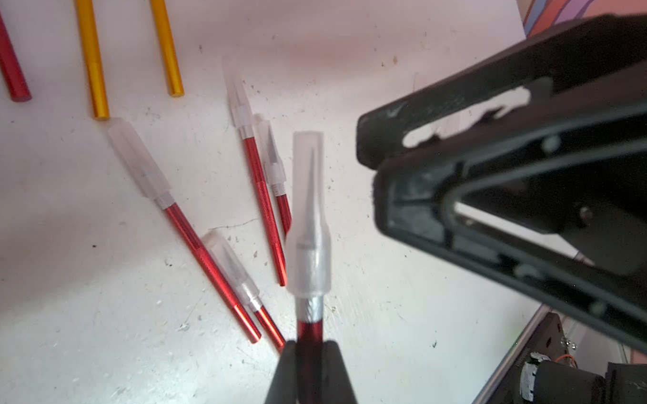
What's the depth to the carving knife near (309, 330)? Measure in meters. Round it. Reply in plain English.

In camera coordinates, the carving knife near (309, 330) has a depth of 0.09 m.

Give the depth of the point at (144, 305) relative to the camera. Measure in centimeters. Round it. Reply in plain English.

Looking through the camera, the point at (144, 305) is about 17 cm away.

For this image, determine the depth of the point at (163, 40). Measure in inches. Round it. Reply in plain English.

Measured from the camera, the point at (163, 40) is 7 in away.

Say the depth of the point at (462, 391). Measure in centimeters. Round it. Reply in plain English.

The point at (462, 391) is at a depth of 32 cm.

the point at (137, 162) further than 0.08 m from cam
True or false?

true

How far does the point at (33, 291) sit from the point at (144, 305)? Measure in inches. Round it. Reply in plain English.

The vector from the point at (144, 305) to the point at (33, 291) has a length of 2 in.

